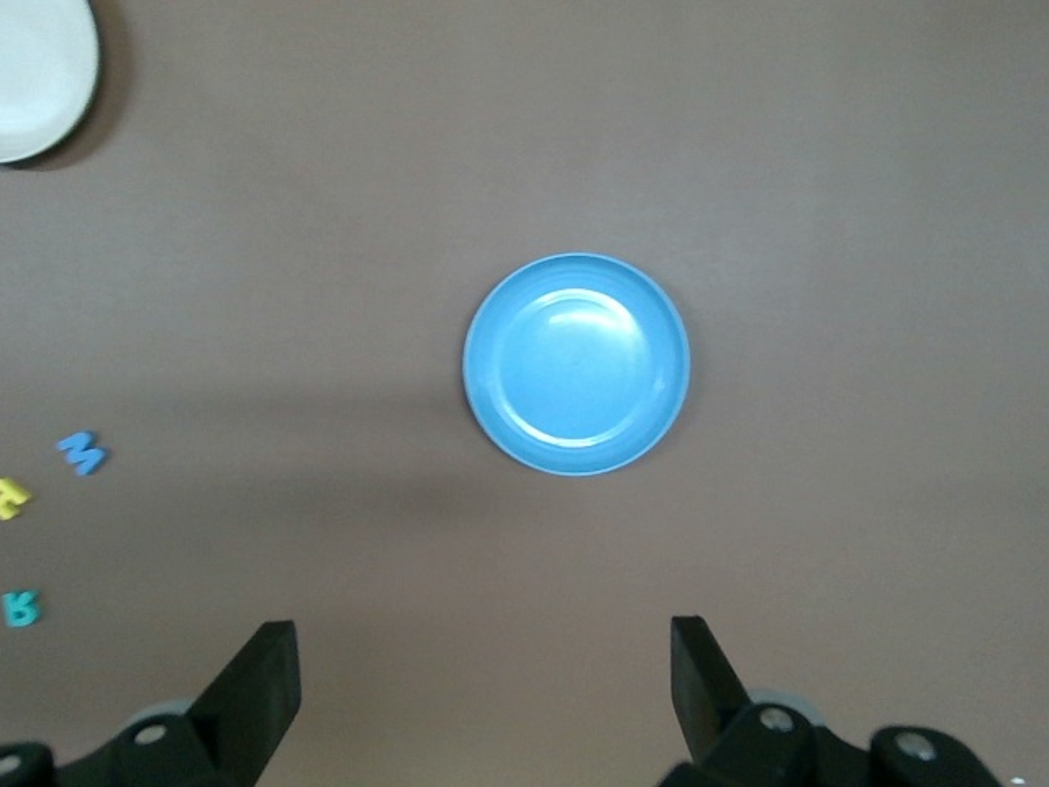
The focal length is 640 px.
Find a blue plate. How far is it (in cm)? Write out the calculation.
Position in the image: (574, 366)
Endpoints: (463, 363), (690, 363)
Size in pixels = 690 − 463 = 227 px
Actual size ≈ 20.0 cm
Distance = focal length × actual size / size in pixels = 640 × 20.0 / 227 = 56.4 cm
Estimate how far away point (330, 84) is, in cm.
55.4
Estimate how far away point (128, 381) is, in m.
0.592
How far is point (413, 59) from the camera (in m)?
0.550
